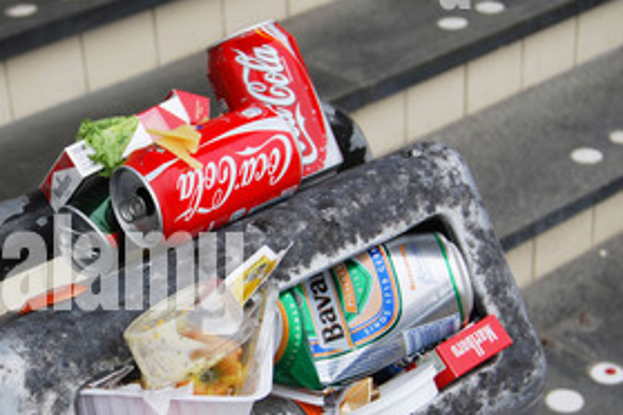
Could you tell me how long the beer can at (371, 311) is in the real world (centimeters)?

Estimated 12.3 centimeters.

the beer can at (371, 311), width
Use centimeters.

Around 6.5 centimeters across.

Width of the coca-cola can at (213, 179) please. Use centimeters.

Approximately 5.5 centimeters.

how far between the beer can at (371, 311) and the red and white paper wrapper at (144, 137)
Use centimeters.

Estimated: 16.4 centimeters.

